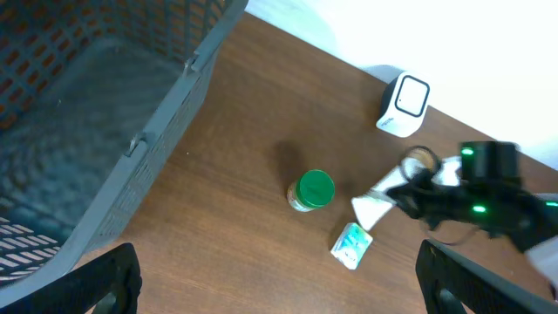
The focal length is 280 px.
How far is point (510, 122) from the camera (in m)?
0.718
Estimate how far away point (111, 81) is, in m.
0.537
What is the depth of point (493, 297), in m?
0.063
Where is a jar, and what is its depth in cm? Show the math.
Pixel: (310, 192)
Opposite edges: (292, 206), (330, 178)
Span in pixels = √((330 − 292)² + (206 − 178)²) = 47 px
Real span ≈ 9.1 cm
Depth = focal length × real span / span in pixels = 280 × 9.1 / 47 = 54.2 cm
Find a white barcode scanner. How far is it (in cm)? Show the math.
Pixel: (407, 90)
Opposite edges: (395, 134), (412, 73)
Span in pixels = √((412 − 395)² + (134 − 73)²) = 63 px
Real span ≈ 14.4 cm
Depth = focal length × real span / span in pixels = 280 × 14.4 / 63 = 64.0 cm
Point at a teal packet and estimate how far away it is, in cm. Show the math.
Pixel: (353, 242)
Opposite edges: (341, 262), (362, 228)
Span in pixels = √((362 − 341)² + (262 − 228)²) = 40 px
Real span ≈ 7.6 cm
Depth = focal length × real span / span in pixels = 280 × 7.6 / 40 = 53.2 cm
